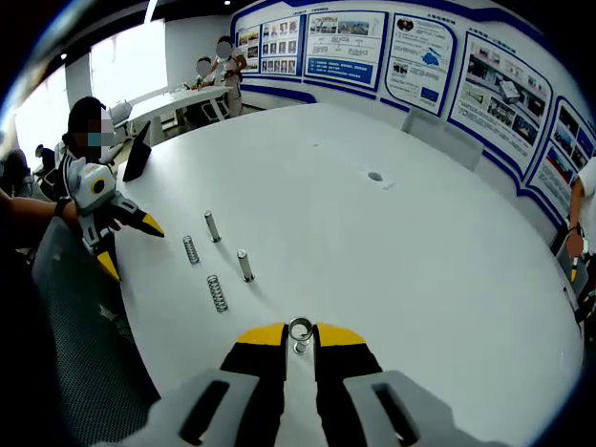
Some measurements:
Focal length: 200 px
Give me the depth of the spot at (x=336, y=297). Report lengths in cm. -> Approximately 25.7 centimeters.
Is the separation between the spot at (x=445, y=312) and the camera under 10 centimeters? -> no
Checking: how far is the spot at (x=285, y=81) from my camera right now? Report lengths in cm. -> Roughly 264.7 centimeters.
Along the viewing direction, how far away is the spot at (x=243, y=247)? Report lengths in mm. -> That's 307 millimeters.
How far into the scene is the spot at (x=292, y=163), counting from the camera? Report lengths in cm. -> It's roughly 49.7 centimeters from the lens.
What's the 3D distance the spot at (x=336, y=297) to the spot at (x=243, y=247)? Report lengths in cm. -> Roughly 16.0 centimeters in a straight line.
